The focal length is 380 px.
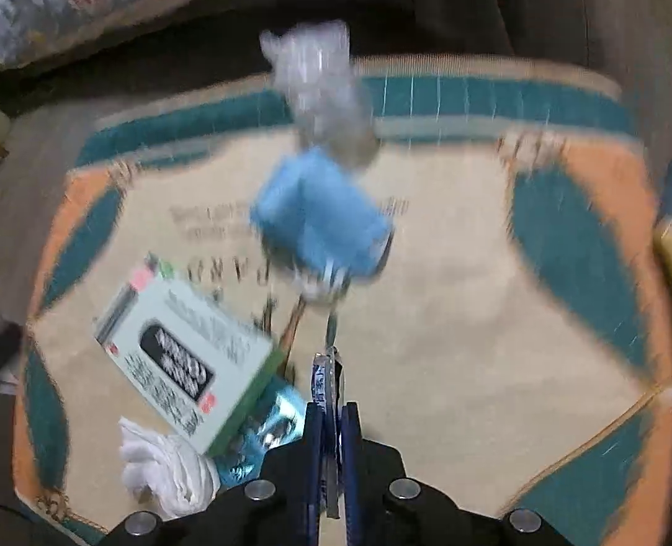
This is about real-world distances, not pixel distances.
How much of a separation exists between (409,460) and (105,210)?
0.31 metres

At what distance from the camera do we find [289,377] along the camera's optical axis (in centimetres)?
20.5

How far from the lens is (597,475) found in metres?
0.14

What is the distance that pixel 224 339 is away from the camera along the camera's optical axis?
0.630 feet

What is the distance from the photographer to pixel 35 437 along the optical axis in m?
0.23

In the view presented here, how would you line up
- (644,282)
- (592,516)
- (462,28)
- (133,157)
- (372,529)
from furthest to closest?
(462,28)
(133,157)
(644,282)
(592,516)
(372,529)

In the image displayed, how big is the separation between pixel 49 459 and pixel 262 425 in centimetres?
21.4

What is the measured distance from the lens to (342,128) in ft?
0.74

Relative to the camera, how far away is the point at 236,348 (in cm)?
18.8

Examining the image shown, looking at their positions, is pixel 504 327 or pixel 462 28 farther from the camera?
pixel 462 28

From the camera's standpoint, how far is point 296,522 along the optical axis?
0.07 metres

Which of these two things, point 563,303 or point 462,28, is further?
point 462,28

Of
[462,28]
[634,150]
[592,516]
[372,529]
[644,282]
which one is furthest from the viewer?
[462,28]

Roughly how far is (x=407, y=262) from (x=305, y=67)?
13.8cm

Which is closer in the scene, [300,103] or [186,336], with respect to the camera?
[186,336]

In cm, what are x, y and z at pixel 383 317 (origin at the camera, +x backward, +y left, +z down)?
(-20.4, -2.5, 2.4)

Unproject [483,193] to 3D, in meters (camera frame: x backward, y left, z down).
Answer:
(-0.213, -0.087, -0.049)

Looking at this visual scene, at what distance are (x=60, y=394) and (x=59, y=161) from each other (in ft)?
2.68

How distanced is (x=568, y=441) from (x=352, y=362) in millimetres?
125

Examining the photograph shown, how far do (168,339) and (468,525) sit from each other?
0.19 meters

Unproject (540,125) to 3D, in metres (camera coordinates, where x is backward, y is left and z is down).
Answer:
(-0.218, -0.136, -0.104)

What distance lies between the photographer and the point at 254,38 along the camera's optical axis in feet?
2.31

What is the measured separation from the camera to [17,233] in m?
0.73
